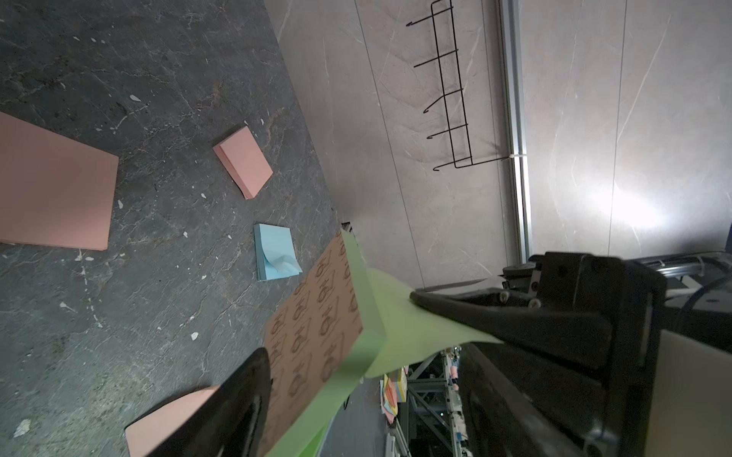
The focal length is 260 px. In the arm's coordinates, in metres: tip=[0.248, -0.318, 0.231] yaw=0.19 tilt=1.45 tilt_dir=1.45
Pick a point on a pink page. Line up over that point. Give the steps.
Pink page: pixel (65, 222)
Going straight down, the gripper lands at: (27, 408)
Offset right in the image ≈ -0.051 m, ignoring height (the point only appears right of the landing spot because of the viewpoint)
Offset up in the image ≈ 0.093 m
Image right, in the arm's axes = (cos(yaw), sin(yaw)) = (cos(0.19), sin(0.19)) = (0.982, 0.189)
Image up, in the arm's axes = (-sin(yaw), cos(yaw)) = (-0.189, 0.982)
Move = offset right × image right + offset up × image up = -0.051 × (0.982, 0.189) + 0.093 × (-0.189, 0.982) = (-0.068, 0.082) m
Target = tip + move = (0.248, -0.318) + (-0.068, 0.082) = (0.180, -0.236) m
Distance to move = √((-0.068)² + 0.082²) = 0.107 m
Lined up before moving (within 0.02 m)? 0.107 ≥ 0.02, so no
